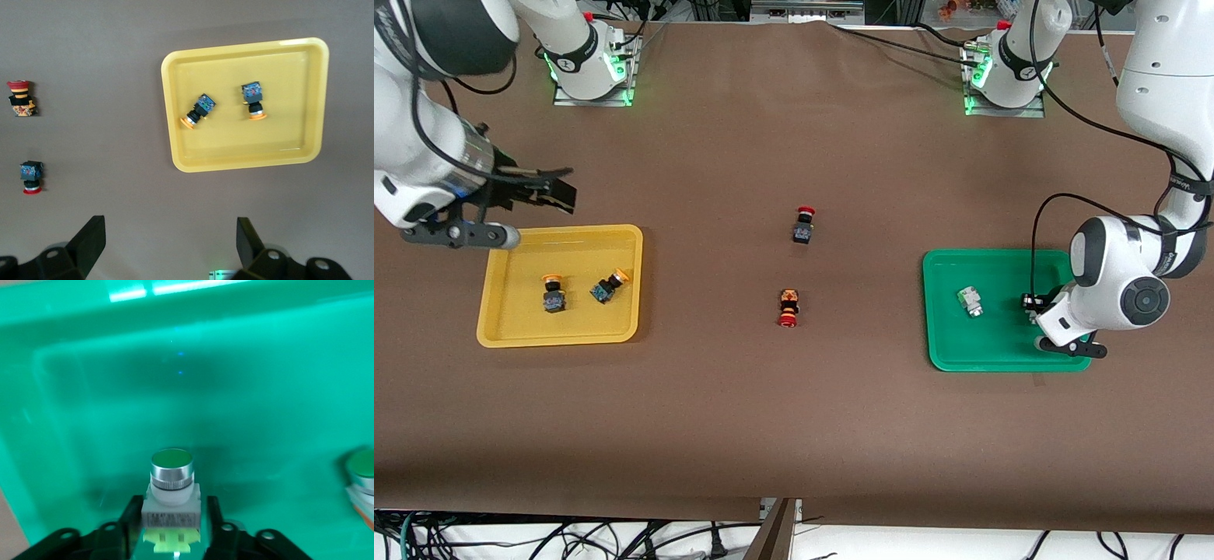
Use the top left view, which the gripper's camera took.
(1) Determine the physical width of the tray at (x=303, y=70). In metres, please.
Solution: 0.331
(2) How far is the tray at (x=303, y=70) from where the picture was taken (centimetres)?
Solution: 47.3
